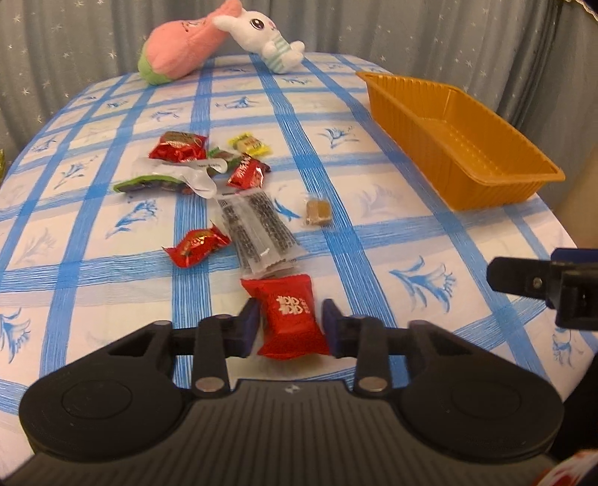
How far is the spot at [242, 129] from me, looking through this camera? 0.333m.
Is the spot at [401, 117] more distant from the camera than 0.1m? Yes.
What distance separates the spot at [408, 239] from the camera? Somewhere near 0.227m.
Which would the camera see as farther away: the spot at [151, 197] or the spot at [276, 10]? The spot at [276, 10] is further away.
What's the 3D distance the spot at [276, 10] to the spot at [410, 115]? About 0.620m.
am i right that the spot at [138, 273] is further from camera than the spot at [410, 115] No.
